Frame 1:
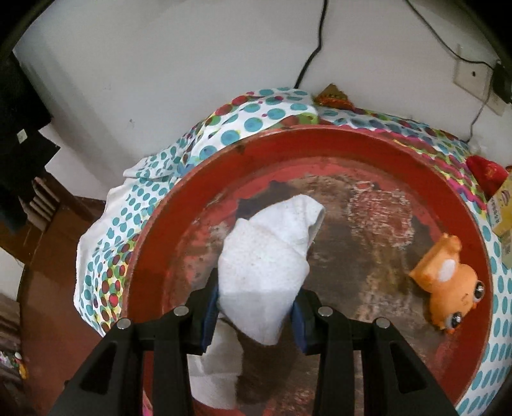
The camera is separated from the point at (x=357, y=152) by 0.185 m.
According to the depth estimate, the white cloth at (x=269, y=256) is 0.094 m from the camera.
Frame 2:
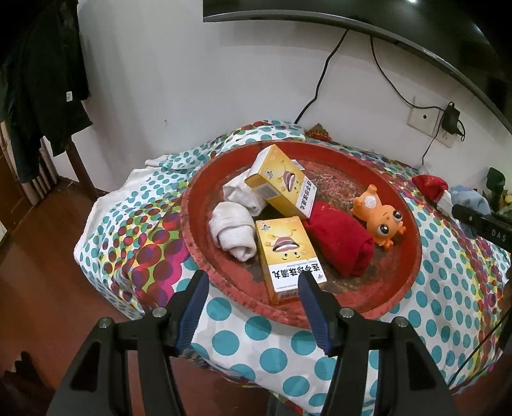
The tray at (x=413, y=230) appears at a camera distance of 0.204 m.
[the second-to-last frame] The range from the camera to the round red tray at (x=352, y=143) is 0.181 m.
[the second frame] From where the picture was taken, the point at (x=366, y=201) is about 0.230 m away.
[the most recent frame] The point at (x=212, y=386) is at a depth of 0.527 m.
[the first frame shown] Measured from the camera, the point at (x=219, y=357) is 0.098 m away.
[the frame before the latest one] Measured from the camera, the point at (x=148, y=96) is 0.345 m away.
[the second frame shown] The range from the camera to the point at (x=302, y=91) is 0.398 m.
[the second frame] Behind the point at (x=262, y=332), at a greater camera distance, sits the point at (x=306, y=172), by 0.180 m.
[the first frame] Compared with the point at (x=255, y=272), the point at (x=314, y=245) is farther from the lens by 0.065 m.
